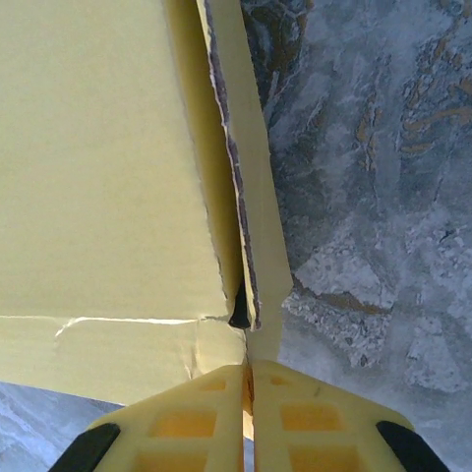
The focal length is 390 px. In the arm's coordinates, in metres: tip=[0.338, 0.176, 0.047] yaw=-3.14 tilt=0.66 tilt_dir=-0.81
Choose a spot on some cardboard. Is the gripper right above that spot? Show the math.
Cardboard: pixel (103, 208)
Spot straight below the gripper: (294, 350)
Gap right in the image ~ -0.061 m
Gap up in the image ~ 0.046 m
Image right, in the arm's axes = (cos(yaw), sin(yaw)) = (cos(-3.14), sin(-3.14)) = (-1.000, -0.002)
Image up, in the arm's axes = (-sin(yaw), cos(yaw)) = (0.002, -1.000)
Move = gap right * image right + gap up * image up = -0.061 * (-1.000, -0.002) + 0.046 * (0.002, -1.000) = (0.061, -0.046) m
Target = tip + move = (0.338, 0.176) + (0.061, -0.046) = (0.399, 0.130) m
Length of the move = sqrt(0.061**2 + (-0.046)**2) = 0.076 m
Lined up (within 0.02 m)? 0.076 >= 0.02, so no
